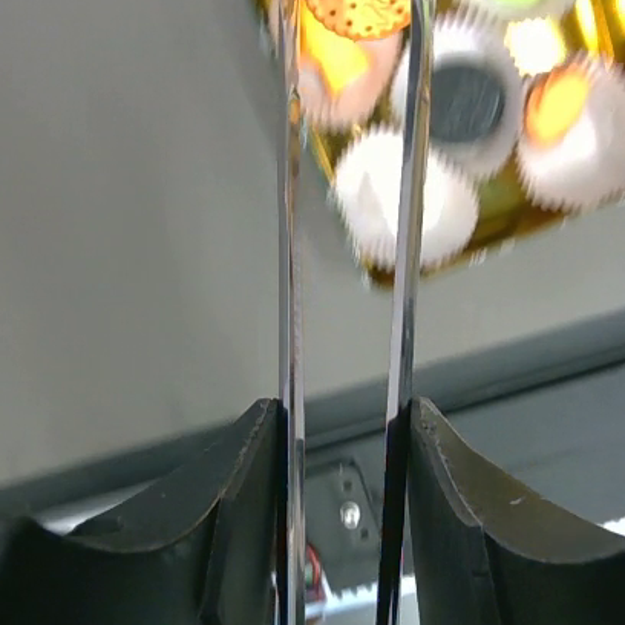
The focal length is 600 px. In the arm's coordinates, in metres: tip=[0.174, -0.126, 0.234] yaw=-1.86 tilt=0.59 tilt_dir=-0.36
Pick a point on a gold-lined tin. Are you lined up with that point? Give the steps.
Gold-lined tin: pixel (604, 25)
Spot straight below the gripper: (327, 261)
Offset right in the picture ≈ 0.142 m
Offset up in the picture ≈ 0.126 m
Picture right, in the arm's axes = (cos(yaw), sin(yaw)) = (cos(-1.86), sin(-1.86)) = (-0.285, -0.958)
Picture up, in the arm's axes = (-sin(yaw), cos(yaw)) = (0.958, -0.285)
Move = offset right × picture right + offset up × picture up = 0.142 × (-0.285, -0.958) + 0.126 × (0.958, -0.285) = (0.080, -0.172) m
Target = tip + move = (0.174, -0.126) + (0.080, -0.172) = (0.254, -0.298) m
Distance to move = √(0.080² + (-0.172)²) = 0.190 m
Lined up (within 0.02 m)? 0.190 ≥ 0.02, so no
